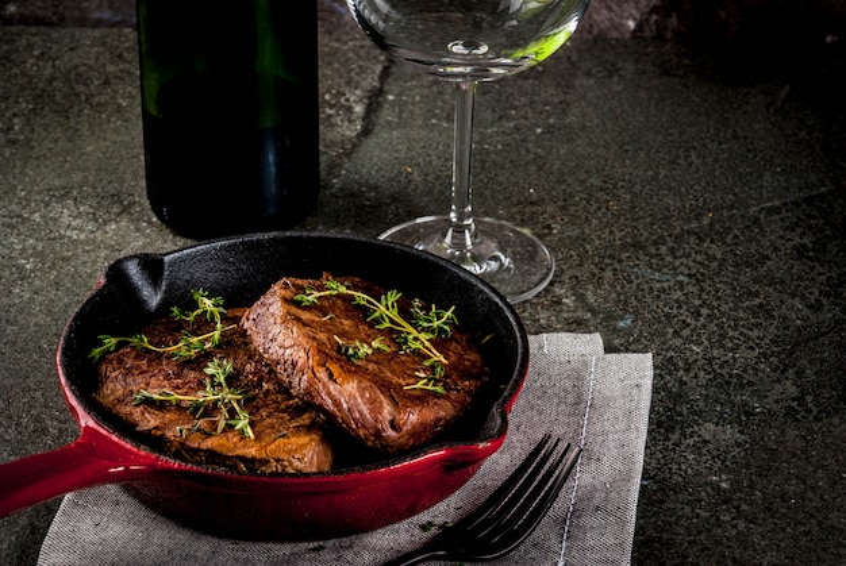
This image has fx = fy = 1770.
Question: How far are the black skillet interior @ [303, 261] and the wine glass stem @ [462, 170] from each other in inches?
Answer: 4.4 inches

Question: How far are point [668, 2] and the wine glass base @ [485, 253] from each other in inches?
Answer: 12.7 inches

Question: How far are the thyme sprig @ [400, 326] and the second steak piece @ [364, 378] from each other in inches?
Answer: 2.2 inches

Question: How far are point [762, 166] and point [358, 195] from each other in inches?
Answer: 8.0 inches

